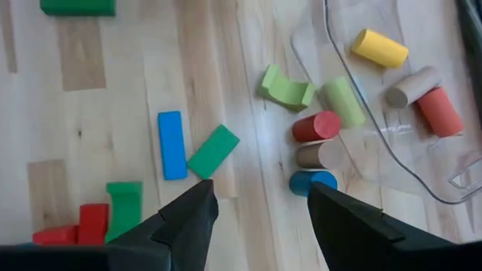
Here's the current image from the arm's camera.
The axial distance from the jaws to the plain wood-coloured cylinder near [415, 85] is 226 millimeters.
The side-to-side move that centers the gripper on the plain wood-coloured cylinder near [415, 85] is 206 millimeters right.
From the hand's current position, the yellow cylinder near [374, 47] is to the right.
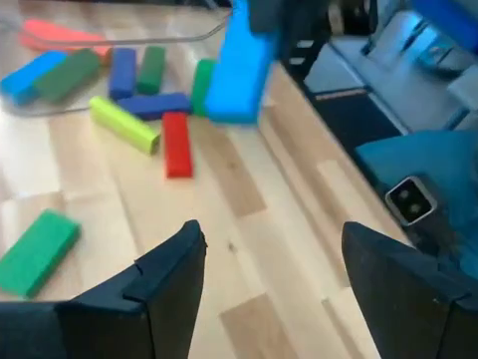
The axial distance from the jaws to the red bar near [175, 119] is 244 millimeters.
The side-to-side move that centers the gripper on the red bar near [175, 119] is 83 millimeters left.
From the hand's current position, the yellow-green bar near [131, 129] is to the left.
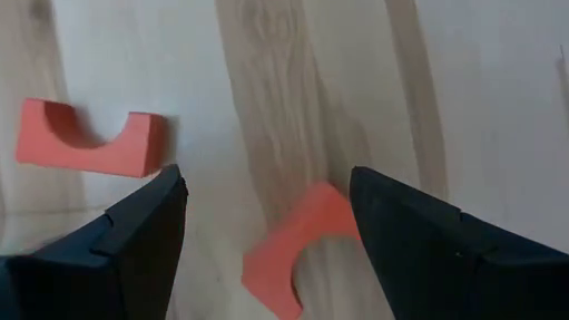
The axial distance from the jaws to the red bar block near [55, 145] is 53 millimeters.
The side-to-side move that centers the gripper on the red bar block near [55, 145] is 92 millimeters left.
